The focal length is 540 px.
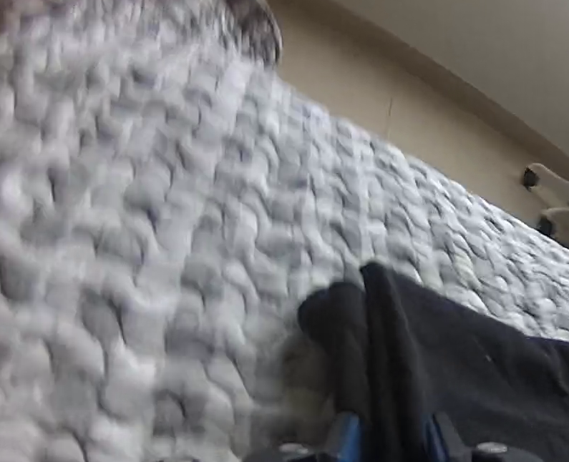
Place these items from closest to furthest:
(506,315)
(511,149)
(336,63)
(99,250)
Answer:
(99,250)
(506,315)
(336,63)
(511,149)

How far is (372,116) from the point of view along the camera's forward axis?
61.19 inches

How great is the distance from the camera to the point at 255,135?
0.303 metres

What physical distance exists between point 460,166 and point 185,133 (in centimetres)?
146.4

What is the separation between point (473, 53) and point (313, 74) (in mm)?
810

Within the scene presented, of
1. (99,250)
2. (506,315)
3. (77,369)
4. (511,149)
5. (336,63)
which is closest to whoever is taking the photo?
(77,369)

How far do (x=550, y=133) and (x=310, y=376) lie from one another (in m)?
2.230

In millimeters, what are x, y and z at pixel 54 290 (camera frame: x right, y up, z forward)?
(-81, -18, 174)

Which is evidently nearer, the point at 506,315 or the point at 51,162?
the point at 51,162

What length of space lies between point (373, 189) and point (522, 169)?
178.5 cm

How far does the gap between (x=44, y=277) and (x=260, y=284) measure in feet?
0.303

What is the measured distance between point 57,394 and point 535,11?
7.143 ft

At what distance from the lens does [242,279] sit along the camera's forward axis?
22.6cm

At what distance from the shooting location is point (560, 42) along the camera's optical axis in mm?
1860

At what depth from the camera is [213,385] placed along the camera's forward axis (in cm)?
18.2

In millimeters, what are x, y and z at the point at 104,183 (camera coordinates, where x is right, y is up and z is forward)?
(-78, 22, 222)

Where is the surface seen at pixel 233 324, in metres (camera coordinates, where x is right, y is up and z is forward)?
(-0.020, -0.036, 0.206)

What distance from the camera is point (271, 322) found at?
21.6 centimetres

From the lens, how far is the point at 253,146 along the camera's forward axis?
0.978 feet

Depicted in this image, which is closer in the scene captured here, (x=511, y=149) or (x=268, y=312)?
(x=268, y=312)

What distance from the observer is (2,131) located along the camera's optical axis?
21.8 cm

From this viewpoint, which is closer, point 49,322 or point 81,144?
point 49,322

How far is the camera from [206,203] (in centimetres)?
24.7
